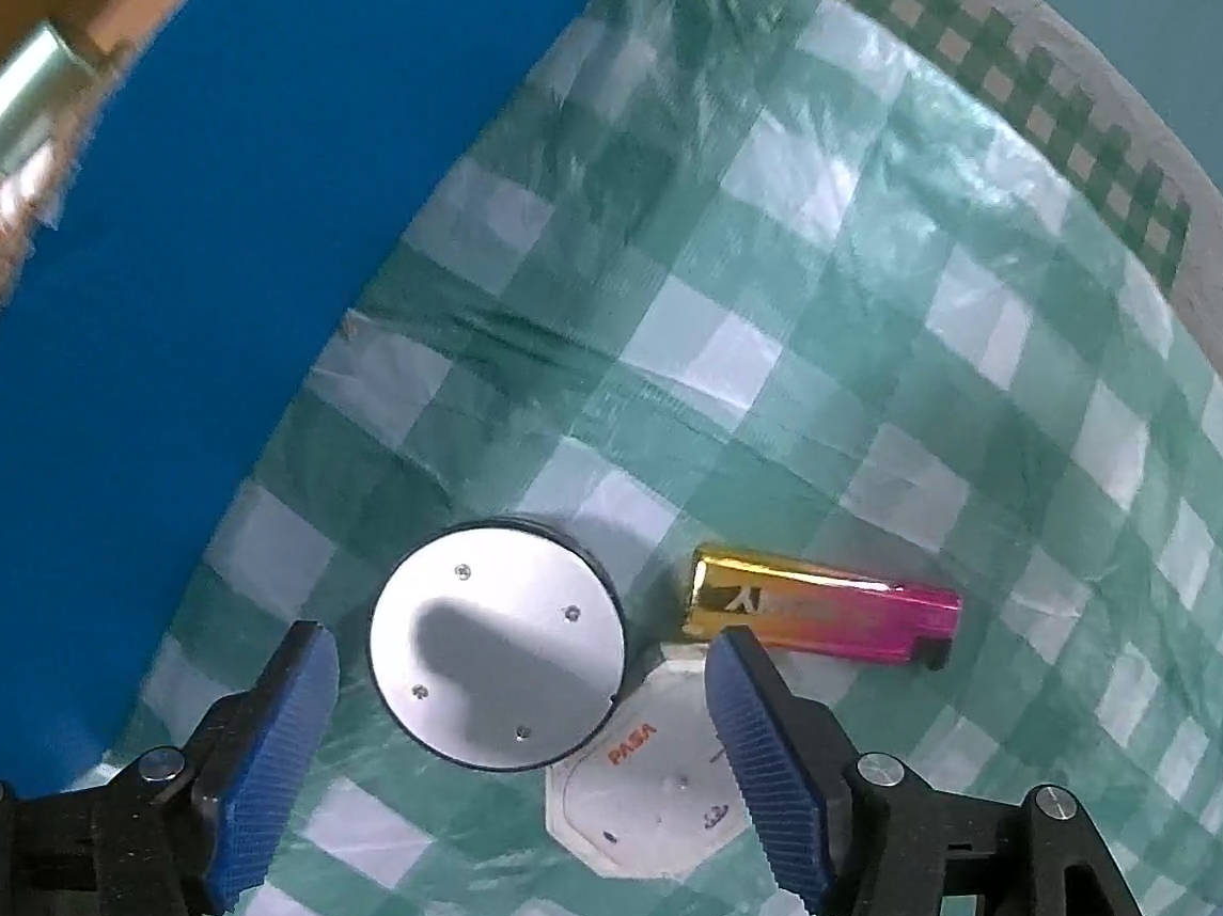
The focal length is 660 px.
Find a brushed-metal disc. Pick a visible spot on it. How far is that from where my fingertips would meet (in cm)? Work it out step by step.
Where the fingertips would meet: pixel (524, 650), depth ≈ 12.9 cm
Brushed-metal disc: pixel (497, 646), depth ≈ 14.2 cm
Forward = object depth − fingertip depth = 14.2 − 12.9 = 1.3 cm
Right of the fingertips ≈ -0.6 cm
Down from the fingertips ≈ 0.3 cm
Distance = √(forward² + right² + down²) = √(1.3² + (-0.6)² + 0.3²) = 1.5 cm
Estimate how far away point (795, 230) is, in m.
0.160
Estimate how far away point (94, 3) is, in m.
0.180
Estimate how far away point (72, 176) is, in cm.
6.2
